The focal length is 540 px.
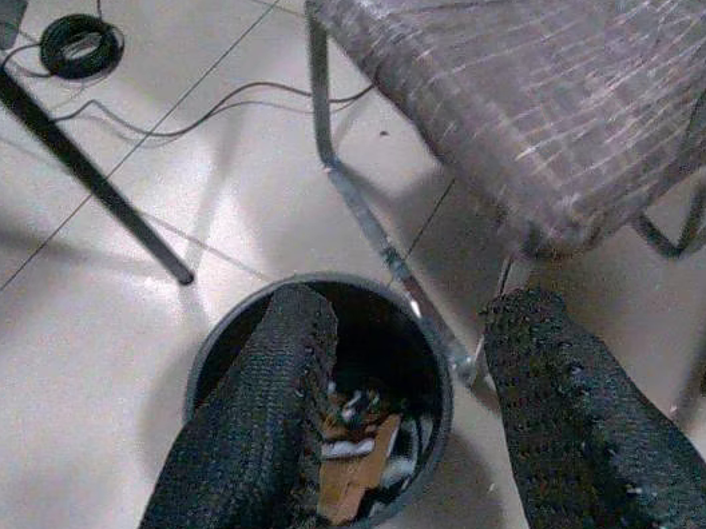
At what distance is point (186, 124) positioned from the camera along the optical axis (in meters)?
0.982

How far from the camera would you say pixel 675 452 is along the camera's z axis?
0.196 feet

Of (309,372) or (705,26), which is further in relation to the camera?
(705,26)

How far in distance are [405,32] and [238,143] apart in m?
0.578

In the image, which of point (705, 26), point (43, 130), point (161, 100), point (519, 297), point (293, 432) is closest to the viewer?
point (293, 432)

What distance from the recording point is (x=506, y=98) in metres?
0.377

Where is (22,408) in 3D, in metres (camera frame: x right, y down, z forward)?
(-0.463, 0.202, 0.773)

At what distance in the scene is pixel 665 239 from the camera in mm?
773

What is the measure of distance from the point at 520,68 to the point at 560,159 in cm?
8.5

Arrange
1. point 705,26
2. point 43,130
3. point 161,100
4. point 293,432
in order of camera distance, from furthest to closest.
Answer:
point 161,100, point 43,130, point 705,26, point 293,432

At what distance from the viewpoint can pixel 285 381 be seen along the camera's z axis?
69mm

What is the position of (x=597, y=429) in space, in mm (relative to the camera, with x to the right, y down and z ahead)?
(28, 19, 62)

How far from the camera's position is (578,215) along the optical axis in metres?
0.344

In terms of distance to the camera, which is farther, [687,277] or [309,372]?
[687,277]

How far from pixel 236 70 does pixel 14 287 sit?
1.762 feet

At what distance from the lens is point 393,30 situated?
42.8 cm

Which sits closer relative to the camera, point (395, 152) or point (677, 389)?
point (677, 389)

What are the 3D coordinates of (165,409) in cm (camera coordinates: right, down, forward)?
(-25.5, 19.8, 74.6)

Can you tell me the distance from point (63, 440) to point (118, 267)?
0.261 metres

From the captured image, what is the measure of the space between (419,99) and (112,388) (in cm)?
61.1

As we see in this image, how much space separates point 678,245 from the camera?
0.770m

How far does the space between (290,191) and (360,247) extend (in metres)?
0.158

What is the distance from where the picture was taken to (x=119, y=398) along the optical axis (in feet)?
2.501
